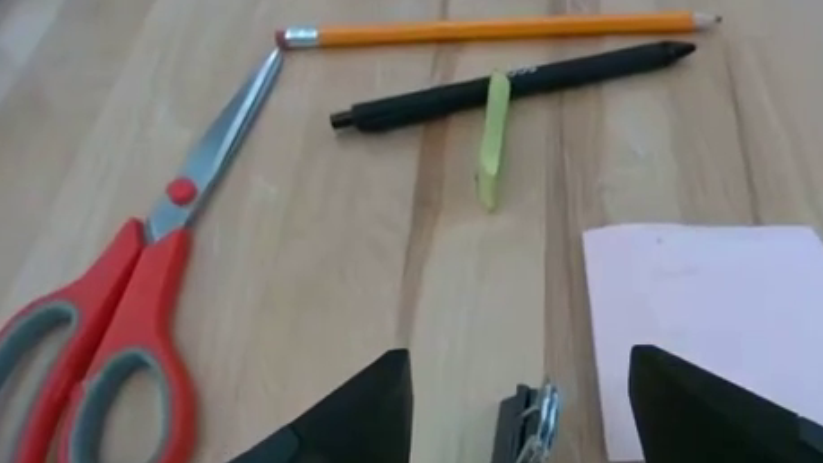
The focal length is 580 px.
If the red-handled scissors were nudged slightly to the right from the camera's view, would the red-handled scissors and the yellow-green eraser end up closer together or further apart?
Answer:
Closer together.
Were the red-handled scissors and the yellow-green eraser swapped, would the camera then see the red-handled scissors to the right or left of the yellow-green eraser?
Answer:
Right.
